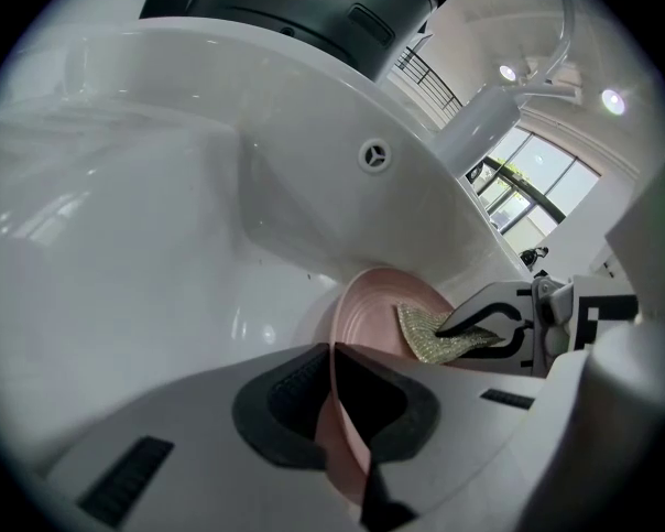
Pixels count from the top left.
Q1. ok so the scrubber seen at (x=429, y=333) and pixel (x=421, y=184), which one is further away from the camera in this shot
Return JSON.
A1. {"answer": "scrubber seen at (x=429, y=333)"}

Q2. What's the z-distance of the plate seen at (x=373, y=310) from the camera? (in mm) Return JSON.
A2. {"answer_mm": 169}

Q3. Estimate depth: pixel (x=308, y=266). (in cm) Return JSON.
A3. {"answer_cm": 15.6}

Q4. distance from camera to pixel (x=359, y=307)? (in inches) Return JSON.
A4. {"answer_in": 6.2}

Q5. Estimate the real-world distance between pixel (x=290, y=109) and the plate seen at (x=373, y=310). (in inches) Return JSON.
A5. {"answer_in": 7.3}

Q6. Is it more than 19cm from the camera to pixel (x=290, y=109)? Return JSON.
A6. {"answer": false}

